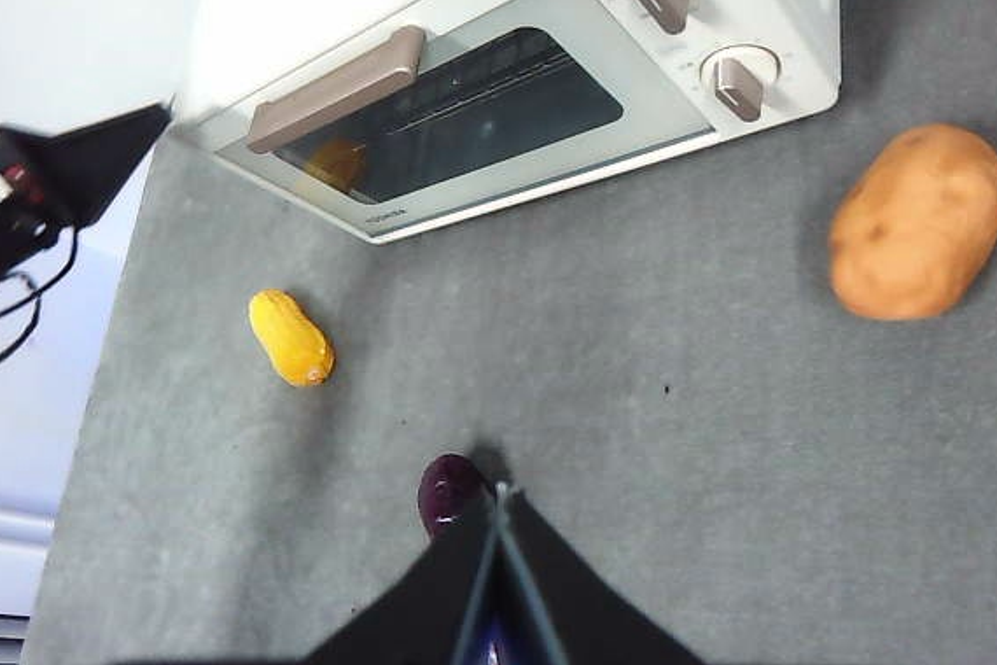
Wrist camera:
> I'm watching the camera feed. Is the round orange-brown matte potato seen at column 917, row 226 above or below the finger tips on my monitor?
Above
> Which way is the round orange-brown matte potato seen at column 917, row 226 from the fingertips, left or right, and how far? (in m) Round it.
0.17m right
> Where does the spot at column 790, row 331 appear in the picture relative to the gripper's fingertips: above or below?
Above
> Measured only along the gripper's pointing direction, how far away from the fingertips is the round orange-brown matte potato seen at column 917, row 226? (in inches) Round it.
Roughly 9in
